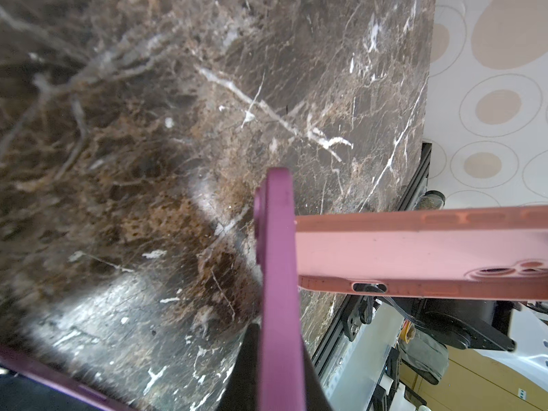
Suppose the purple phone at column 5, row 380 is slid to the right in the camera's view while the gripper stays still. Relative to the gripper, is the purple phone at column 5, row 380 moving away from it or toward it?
Toward it

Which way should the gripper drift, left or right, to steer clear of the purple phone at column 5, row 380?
Right

